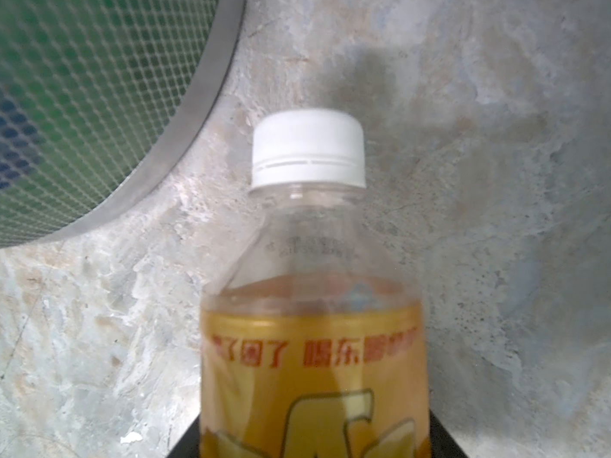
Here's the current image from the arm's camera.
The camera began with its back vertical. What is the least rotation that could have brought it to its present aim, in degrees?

78 deg

